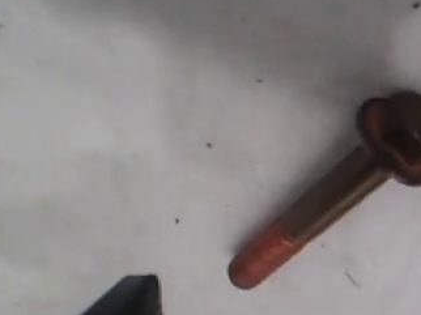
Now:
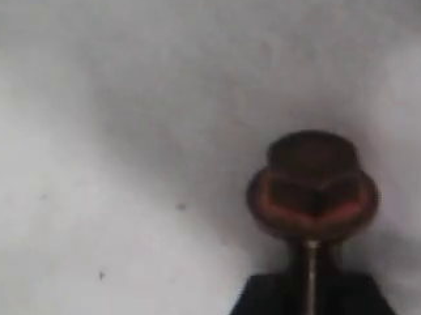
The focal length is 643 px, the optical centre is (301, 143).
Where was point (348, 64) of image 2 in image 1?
out of view
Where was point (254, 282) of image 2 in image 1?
on the gripper
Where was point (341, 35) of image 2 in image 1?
out of view
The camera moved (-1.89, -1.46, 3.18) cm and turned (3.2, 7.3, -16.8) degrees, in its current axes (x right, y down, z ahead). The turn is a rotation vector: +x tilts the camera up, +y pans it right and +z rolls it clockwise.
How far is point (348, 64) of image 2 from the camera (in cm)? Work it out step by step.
Match in image 1: out of view, so can't triangulate
Depth by eye ≈ 10.3 cm
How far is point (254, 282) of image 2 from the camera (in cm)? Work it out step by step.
Match in image 1: it moves with the camera, so can't triangulate
Depth by eye ≈ 10.9 cm
